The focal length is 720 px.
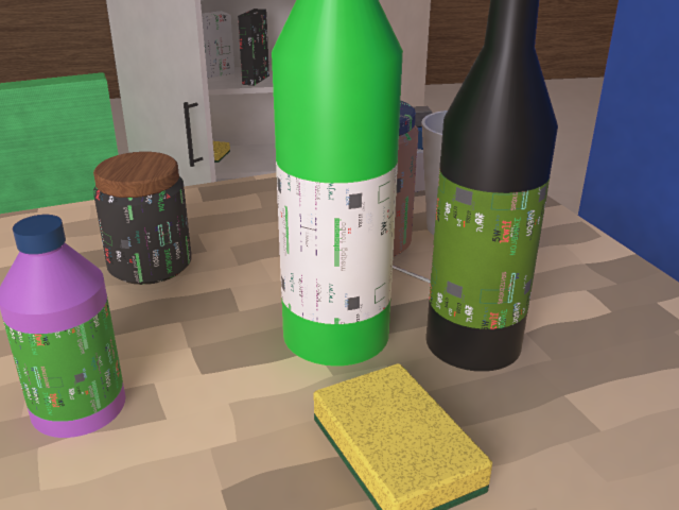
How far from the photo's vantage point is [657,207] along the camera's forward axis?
970mm

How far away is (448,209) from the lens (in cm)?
50.8

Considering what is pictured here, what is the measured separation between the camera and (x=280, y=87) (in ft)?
1.543

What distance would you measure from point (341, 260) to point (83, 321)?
18.0cm

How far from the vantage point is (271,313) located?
0.621 m

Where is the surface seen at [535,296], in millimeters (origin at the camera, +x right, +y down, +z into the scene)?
(174, 37, 647)

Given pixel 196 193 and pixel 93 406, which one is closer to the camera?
pixel 93 406

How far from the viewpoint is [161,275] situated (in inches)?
25.78

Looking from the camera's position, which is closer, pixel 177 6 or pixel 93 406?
pixel 93 406

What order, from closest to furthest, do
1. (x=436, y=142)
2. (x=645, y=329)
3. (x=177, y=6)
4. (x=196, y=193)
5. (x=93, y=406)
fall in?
(x=93, y=406) → (x=645, y=329) → (x=436, y=142) → (x=196, y=193) → (x=177, y=6)

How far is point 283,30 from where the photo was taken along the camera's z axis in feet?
1.534

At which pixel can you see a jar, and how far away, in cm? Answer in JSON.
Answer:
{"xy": [142, 217], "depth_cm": 62.1}

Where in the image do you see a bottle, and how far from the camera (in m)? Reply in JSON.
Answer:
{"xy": [61, 333], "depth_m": 0.447}

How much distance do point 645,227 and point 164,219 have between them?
677 mm

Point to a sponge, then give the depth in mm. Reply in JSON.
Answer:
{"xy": [401, 442], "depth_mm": 452}

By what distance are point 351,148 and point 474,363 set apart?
0.198 meters

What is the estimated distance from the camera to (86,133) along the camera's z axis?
1.942m

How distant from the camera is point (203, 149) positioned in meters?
1.668

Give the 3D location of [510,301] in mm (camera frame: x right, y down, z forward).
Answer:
(124, 34, 528)

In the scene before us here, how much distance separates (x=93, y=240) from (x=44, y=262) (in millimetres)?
303
